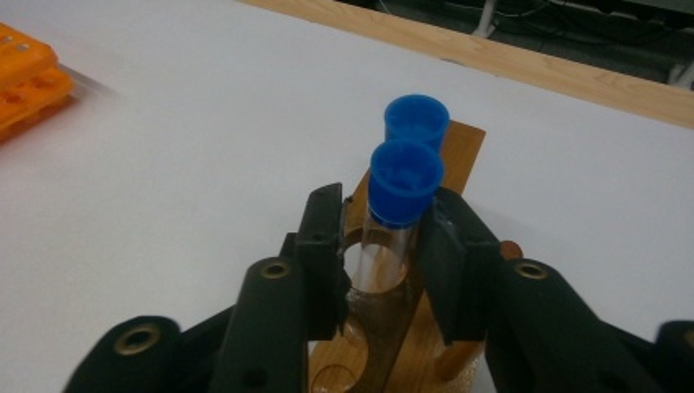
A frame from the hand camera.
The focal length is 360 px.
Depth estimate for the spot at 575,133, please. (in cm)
Measured from the camera, the spot at 575,133 is 26.7cm away.

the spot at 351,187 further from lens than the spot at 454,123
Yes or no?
yes

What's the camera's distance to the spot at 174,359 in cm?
The spot at 174,359 lies at roughly 5.7cm from the camera.

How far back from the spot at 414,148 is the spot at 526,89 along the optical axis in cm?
Measured from the camera, the spot at 526,89 sits behind the spot at 414,148 by 23.4cm.

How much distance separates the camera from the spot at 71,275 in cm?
Along the camera's viewing axis, the spot at 71,275 is 19.9cm out.

